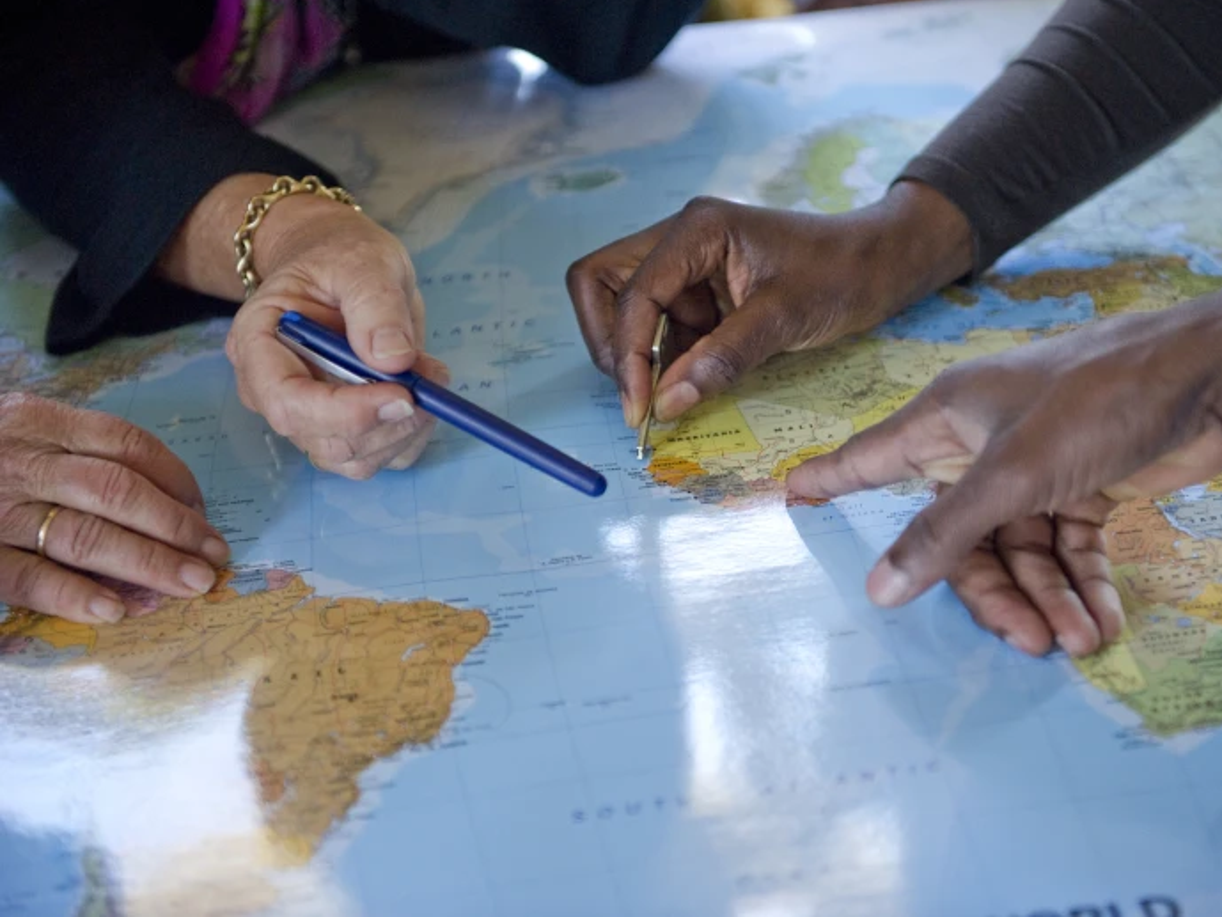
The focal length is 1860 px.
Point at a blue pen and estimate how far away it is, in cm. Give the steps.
Location: (437, 405)
Endpoints: (281, 323), (607, 486)
Size in pixels = sqrt((607 - 281)^2 + (486 - 323)^2) = 364 px
Real size: about 13.5 cm
Depth = focal length * real size / size in pixels = 1860 * 13.5 / 364 = 69.0 cm
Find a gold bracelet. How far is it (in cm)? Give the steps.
Location: (261, 211)
Endpoints: (236, 256), (318, 180)
Size in pixels = sqrt((318 - 236)^2 + (256 - 180)^2) = 112 px
Real size: about 4.6 cm
Depth = focal length * real size / size in pixels = 1860 * 4.6 / 112 = 76.4 cm
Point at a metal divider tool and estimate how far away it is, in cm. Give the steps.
Location: (655, 380)
Endpoints: (639, 460), (664, 313)
Size in pixels = sqrt((664 - 639)^2 + (460 - 313)^2) = 149 px
Real size: about 5.9 cm
Depth = focal length * real size / size in pixels = 1860 * 5.9 / 149 = 73.7 cm
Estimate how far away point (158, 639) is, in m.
0.671
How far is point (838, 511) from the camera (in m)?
0.706
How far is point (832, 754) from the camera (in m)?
0.626
